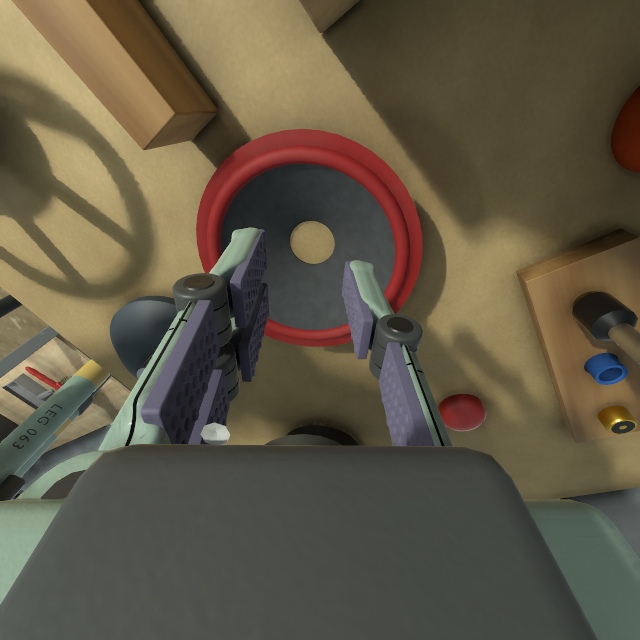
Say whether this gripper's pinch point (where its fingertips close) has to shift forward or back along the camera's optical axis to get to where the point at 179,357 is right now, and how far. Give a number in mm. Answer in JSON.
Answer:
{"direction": "back", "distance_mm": 67}

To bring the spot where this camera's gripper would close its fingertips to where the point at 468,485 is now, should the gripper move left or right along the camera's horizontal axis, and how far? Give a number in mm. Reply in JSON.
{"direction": "right", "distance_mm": 16}

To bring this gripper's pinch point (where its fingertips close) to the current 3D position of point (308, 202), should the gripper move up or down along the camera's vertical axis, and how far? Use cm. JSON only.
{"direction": "up", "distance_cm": 7.5}

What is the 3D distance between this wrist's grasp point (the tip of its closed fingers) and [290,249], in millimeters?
138

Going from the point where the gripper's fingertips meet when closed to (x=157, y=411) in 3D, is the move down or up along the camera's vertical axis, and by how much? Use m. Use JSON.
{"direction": "down", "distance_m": 0.026}

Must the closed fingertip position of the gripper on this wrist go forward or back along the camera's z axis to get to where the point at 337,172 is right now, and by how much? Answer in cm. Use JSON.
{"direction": "forward", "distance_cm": 6.1}

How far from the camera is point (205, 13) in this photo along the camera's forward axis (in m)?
0.183

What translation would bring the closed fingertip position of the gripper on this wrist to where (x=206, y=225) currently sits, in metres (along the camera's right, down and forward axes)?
(-0.075, -0.057, 0.089)

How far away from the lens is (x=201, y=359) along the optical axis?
75mm

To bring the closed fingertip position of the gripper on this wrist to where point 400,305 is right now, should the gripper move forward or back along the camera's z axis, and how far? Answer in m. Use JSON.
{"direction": "forward", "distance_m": 0.109}

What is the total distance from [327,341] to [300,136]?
15.4 centimetres

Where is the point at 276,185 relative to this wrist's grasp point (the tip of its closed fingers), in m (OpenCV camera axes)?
(-0.023, -0.080, 0.076)

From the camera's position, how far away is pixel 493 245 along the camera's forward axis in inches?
9.48

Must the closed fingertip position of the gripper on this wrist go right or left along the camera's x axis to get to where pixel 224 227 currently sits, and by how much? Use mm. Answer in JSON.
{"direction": "left", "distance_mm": 62}

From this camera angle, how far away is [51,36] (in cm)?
14.9

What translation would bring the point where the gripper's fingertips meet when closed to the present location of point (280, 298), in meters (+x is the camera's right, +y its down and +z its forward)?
(-0.027, -0.008, 0.131)

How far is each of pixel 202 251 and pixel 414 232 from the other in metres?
0.154

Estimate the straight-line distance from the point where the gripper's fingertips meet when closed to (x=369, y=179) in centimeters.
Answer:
10.1

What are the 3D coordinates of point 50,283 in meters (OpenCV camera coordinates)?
(-0.271, -0.037, 0.312)

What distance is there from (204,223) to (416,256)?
15.2cm
